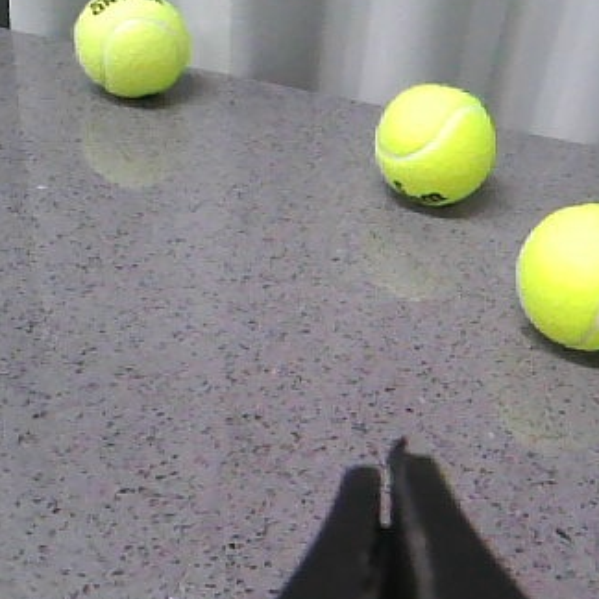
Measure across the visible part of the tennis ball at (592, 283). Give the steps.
True size ≈ 6.5 cm
Edges: (592, 204), (592, 350)
Size in pixels = 350 - 204 = 146 px
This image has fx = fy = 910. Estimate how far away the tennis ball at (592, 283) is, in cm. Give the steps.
Distance = focal length · true size / size in pixels = 910 · 6.5 / 146 = 40.5 cm
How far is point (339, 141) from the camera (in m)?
0.58
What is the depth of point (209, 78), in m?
0.63
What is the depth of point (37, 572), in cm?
28.5
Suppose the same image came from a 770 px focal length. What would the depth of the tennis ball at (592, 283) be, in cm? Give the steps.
Distance = focal length · true size / size in pixels = 770 · 6.5 / 146 = 34.3 cm
